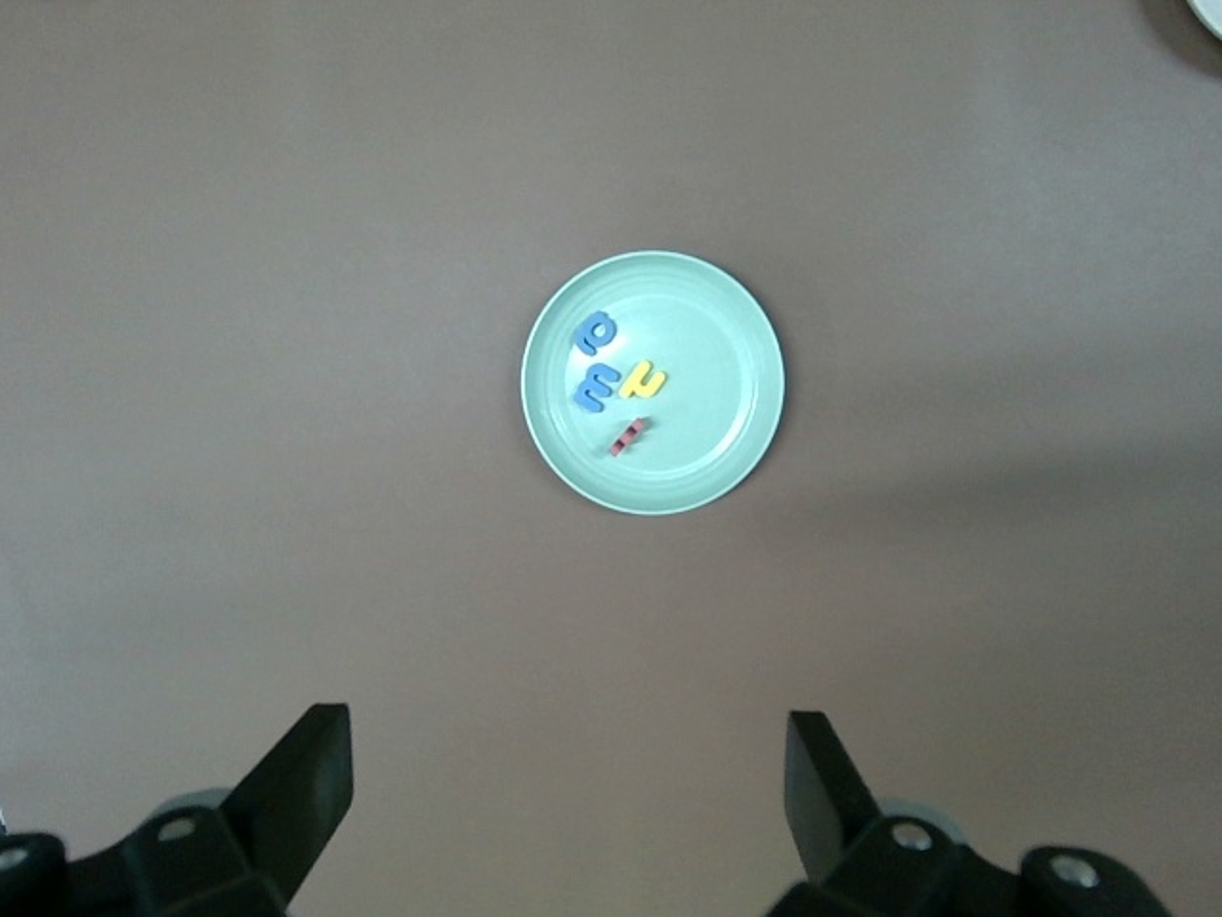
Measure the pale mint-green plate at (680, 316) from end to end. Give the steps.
Real span ≈ 19.9 cm
Opposite edges: (522, 383), (783, 383)
Span in pixels = 783 - 522 = 261 px
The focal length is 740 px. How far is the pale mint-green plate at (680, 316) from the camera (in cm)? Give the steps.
Distance from the camera = focal length * real span / span in pixels = 740 * 19.9 / 261 = 56.4 cm
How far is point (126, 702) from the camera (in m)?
0.681
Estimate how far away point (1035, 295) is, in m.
0.545
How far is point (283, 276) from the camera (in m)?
0.602
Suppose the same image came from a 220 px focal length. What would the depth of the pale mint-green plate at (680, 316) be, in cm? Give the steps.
Distance from the camera = focal length * real span / span in pixels = 220 * 19.9 / 261 = 16.8 cm
